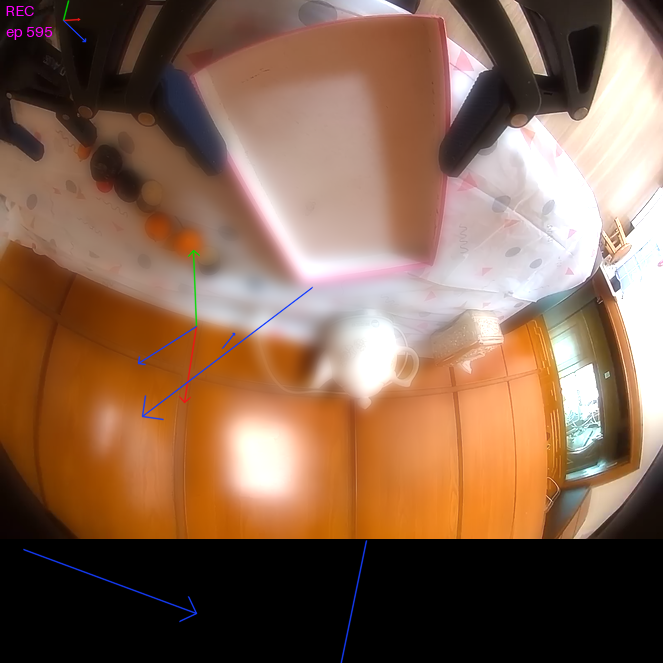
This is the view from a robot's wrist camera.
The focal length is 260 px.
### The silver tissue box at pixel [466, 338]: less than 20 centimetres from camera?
no

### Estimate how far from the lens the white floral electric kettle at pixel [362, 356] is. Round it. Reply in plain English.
The distance between the lens and the white floral electric kettle at pixel [362, 356] is 45 centimetres.

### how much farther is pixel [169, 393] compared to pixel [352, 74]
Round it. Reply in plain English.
Pixel [169, 393] sits deeper in the scene than pixel [352, 74], by 22 centimetres.

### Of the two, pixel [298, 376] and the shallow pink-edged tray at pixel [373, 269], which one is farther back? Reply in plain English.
Out of pixel [298, 376] and the shallow pink-edged tray at pixel [373, 269], the one further from the camera is pixel [298, 376].

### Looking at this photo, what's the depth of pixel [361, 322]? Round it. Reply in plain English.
The depth of pixel [361, 322] is 49 centimetres.

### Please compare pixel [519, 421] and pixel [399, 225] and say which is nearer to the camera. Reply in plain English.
Between pixel [519, 421] and pixel [399, 225], the lens is nearest to pixel [399, 225].

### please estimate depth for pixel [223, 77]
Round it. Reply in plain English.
The picture puts pixel [223, 77] at a depth of 16 centimetres.

